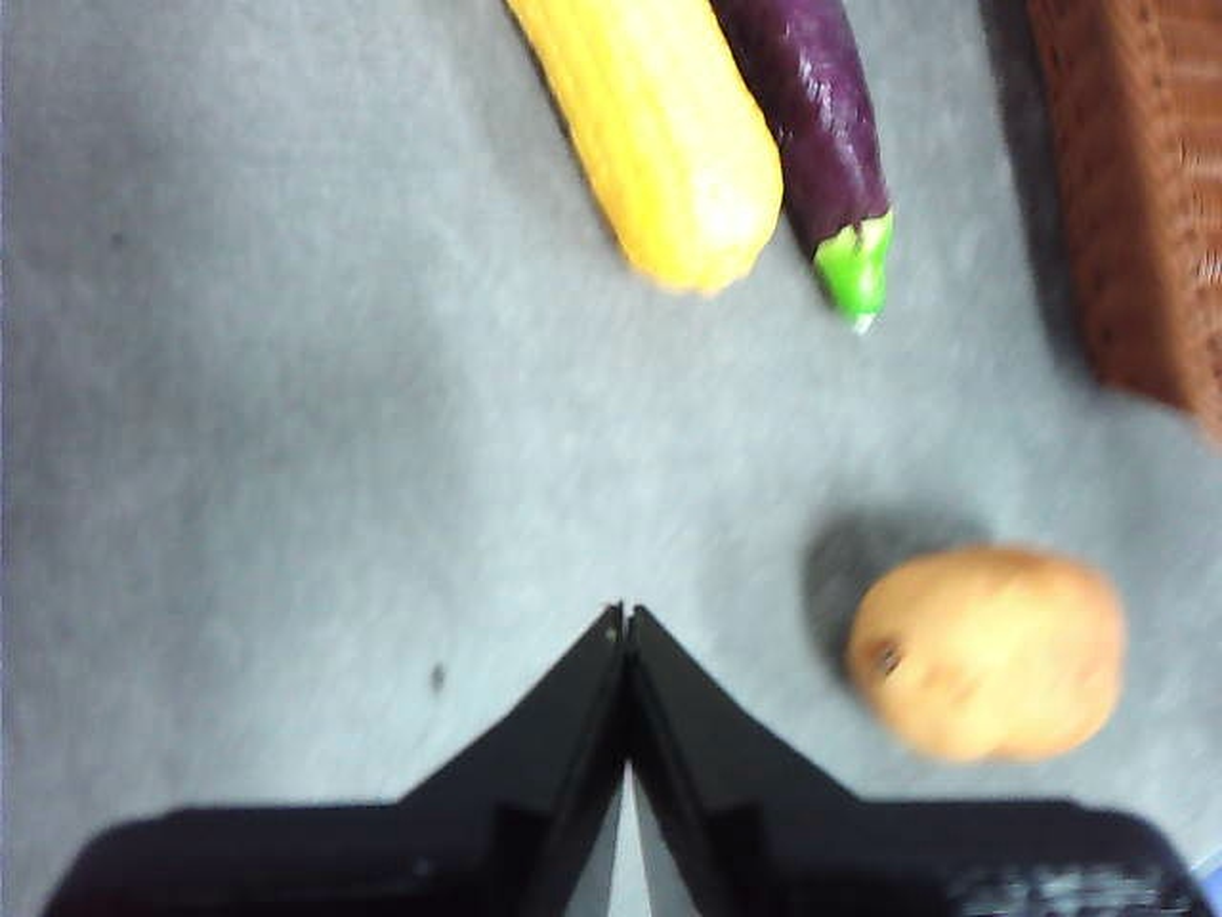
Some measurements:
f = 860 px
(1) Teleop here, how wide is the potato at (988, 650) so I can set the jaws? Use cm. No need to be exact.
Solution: 6
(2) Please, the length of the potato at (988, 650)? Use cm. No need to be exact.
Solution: 8
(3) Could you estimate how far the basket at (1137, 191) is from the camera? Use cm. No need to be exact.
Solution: 31
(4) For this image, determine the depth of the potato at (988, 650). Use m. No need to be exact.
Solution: 0.22
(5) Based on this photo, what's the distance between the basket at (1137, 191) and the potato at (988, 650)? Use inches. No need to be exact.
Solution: 7
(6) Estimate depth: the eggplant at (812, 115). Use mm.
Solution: 243
